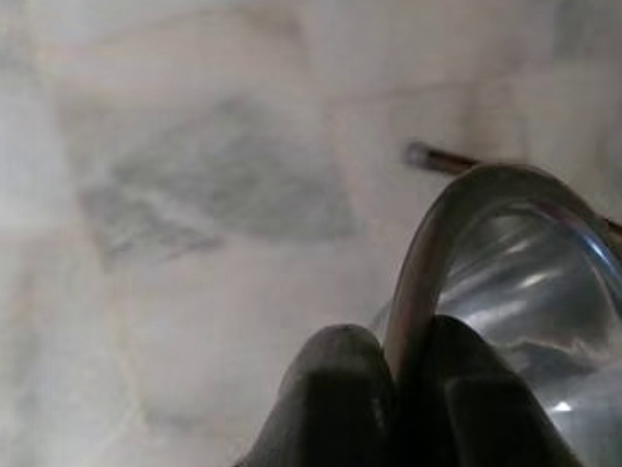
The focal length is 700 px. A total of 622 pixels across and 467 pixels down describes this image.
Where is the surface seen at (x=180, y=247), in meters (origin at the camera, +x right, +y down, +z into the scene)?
(-0.123, 0.014, 0.669)

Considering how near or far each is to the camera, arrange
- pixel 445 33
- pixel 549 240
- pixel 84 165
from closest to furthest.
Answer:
pixel 549 240 < pixel 84 165 < pixel 445 33

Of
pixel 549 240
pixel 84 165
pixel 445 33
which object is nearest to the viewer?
pixel 549 240

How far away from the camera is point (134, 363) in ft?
2.093

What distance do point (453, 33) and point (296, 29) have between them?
7.26 inches

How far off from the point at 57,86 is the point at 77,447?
1.102 feet

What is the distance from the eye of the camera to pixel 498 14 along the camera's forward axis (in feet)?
2.696

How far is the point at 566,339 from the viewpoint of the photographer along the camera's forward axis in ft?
0.559

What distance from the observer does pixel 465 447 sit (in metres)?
0.064

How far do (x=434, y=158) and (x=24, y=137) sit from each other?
1.308ft

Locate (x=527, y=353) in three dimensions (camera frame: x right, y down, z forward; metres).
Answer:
(0.054, 0.030, 0.168)

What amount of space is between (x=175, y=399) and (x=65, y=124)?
27.8 centimetres

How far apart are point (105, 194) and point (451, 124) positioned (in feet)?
1.249

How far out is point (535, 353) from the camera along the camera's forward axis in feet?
0.554

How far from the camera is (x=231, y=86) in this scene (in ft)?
2.366

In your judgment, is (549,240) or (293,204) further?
(293,204)

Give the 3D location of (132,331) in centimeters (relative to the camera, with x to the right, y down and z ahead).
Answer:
(-16.4, 9.1, 64.4)

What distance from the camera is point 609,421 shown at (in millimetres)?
174

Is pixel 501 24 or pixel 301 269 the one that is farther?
pixel 501 24

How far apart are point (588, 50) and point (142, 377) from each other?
2.042 ft

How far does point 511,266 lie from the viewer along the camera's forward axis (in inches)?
6.22

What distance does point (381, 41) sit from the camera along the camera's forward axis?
0.794 meters
